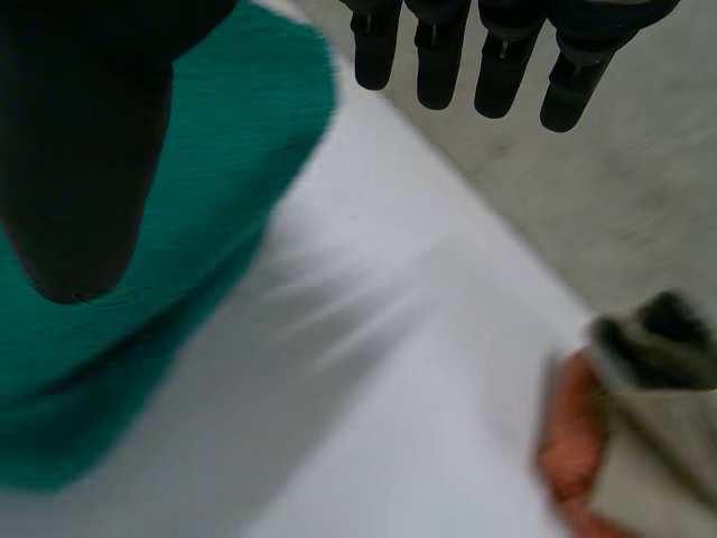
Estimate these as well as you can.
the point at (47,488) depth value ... 142 millimeters
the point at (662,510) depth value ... 224 millimeters
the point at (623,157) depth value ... 557 millimeters
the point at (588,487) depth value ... 259 millimeters
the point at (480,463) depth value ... 270 millimeters
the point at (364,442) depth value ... 228 millimeters
